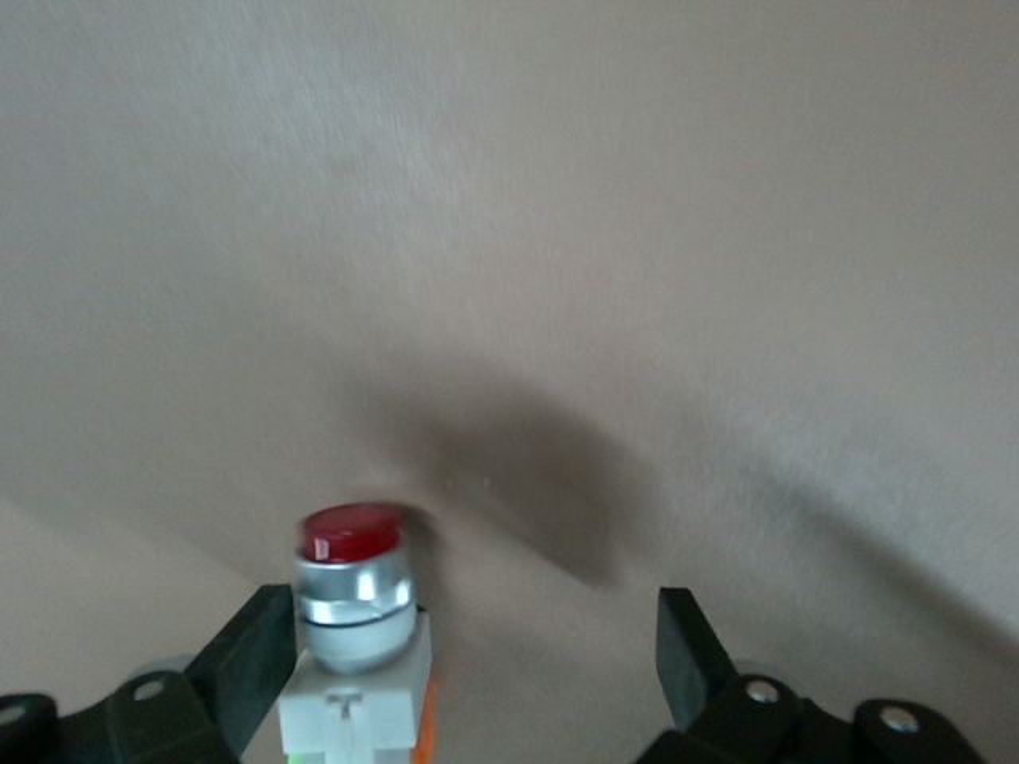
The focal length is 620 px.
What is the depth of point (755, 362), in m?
0.160
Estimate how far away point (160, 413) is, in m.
0.163
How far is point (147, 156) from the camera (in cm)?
15.3
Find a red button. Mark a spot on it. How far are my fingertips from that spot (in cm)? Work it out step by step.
Where the fingertips would meet: at (475, 622), depth ≈ 16.4 cm
Red button: at (347, 532), depth ≈ 14.2 cm
Forward = object depth − fingertip depth = 14.2 − 16.4 = -2.2 cm
Right of the fingertips ≈ -2.8 cm
Down from the fingertips ≈ -2.9 cm
Total distance = √(forward² + right² + down²) = √((-2.2)² + (-2.8)² + (-2.9)²) = 4.6 cm
